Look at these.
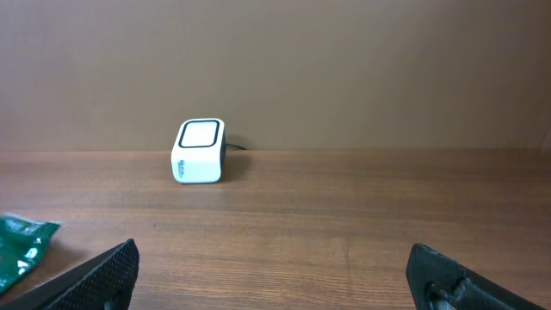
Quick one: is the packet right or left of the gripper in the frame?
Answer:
left
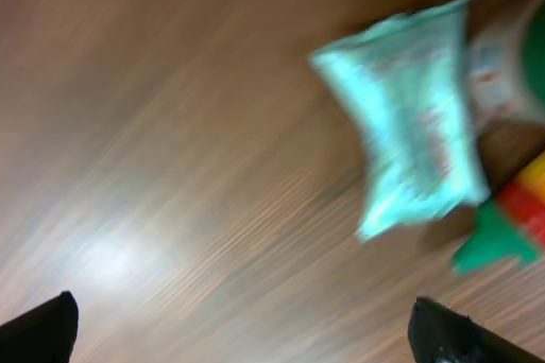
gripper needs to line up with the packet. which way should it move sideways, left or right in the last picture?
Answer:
right
